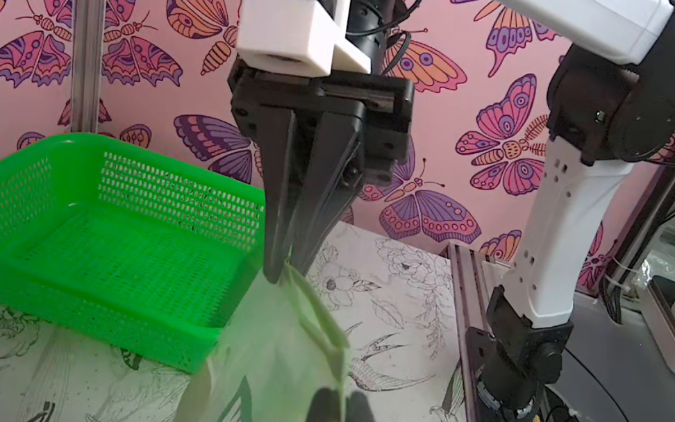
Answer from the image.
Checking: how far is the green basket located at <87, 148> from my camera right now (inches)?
About 26.2 in.
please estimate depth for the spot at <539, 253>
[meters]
About 0.499 m.
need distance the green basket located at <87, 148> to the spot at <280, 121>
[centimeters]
About 54.1 cm.
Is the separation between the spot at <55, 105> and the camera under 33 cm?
Nope.
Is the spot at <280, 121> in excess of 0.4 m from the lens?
Nope.
